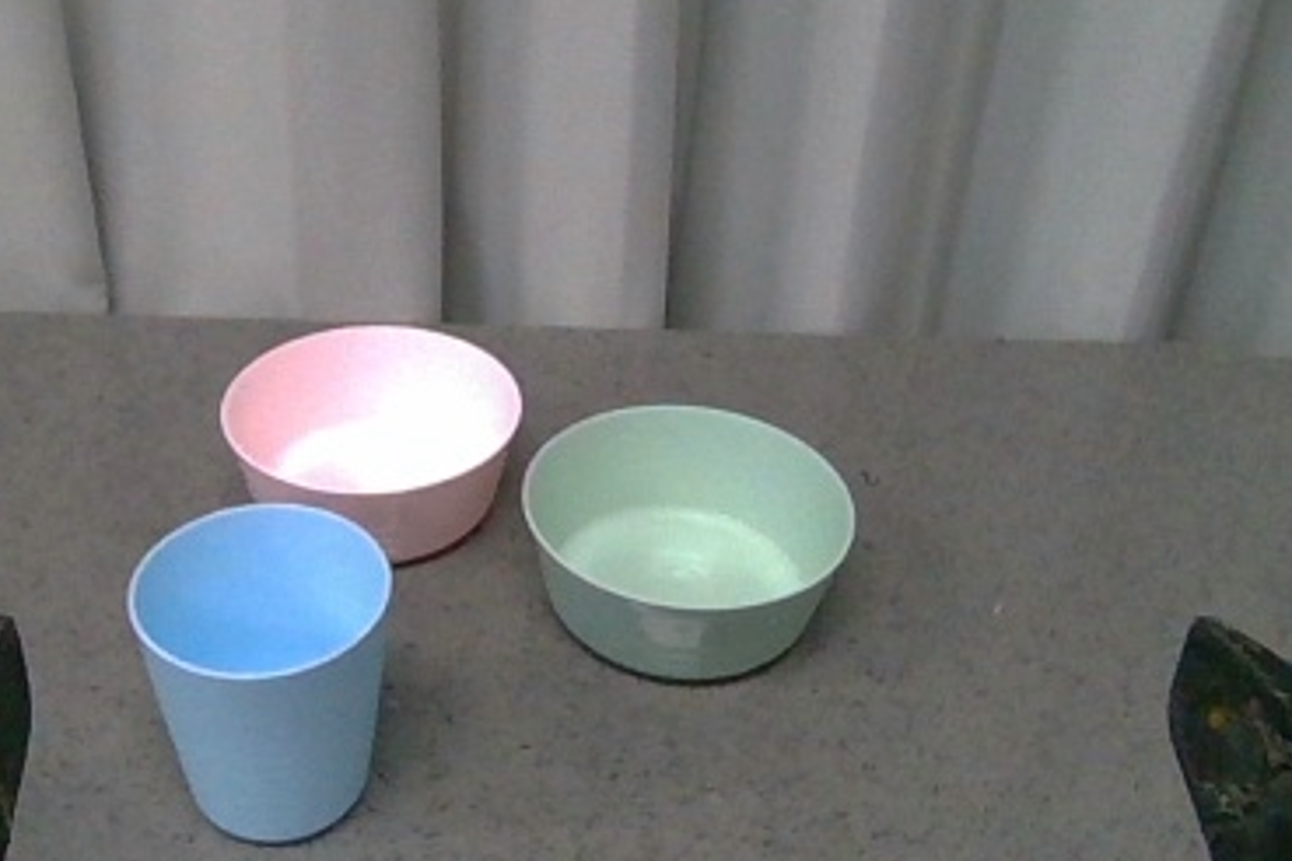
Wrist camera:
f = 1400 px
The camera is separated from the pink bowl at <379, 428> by 60.9 cm.
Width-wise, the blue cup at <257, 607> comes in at 6.4 cm.
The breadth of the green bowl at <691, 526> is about 11.3 cm.
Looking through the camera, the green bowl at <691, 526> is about 55.2 cm away.
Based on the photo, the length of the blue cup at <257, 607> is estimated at 10.1 cm.
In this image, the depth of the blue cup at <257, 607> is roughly 45.3 cm.
